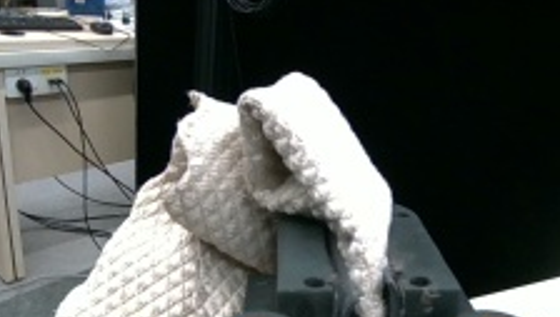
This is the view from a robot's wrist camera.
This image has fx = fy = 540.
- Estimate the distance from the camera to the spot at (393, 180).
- approx. 1.28 m
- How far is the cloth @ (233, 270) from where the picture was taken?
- approx. 0.13 m
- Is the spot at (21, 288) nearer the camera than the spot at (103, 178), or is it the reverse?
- the spot at (21, 288)
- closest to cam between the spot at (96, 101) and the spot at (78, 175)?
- the spot at (96, 101)
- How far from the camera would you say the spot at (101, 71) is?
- approx. 1.68 m
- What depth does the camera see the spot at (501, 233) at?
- approx. 1.12 m
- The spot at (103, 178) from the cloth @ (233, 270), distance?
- approx. 2.13 m
